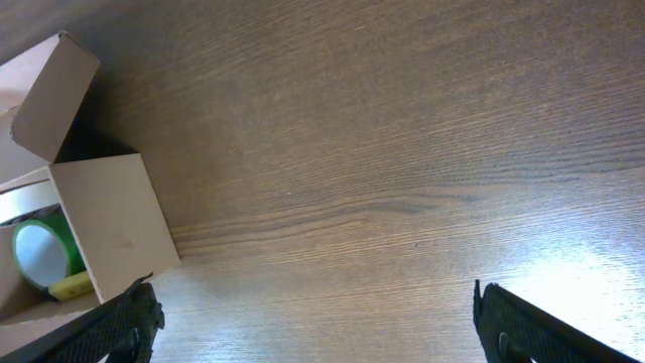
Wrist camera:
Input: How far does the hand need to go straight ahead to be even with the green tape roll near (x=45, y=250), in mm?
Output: roughly 228 mm
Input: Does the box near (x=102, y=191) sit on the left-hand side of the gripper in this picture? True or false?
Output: true
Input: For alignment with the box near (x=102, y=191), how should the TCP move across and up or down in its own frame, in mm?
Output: 211 mm to the left / 68 mm down
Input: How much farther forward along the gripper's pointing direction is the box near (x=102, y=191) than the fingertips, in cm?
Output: roughly 21 cm
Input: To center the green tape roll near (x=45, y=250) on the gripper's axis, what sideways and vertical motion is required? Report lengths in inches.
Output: 12 in to the left / 6 in down
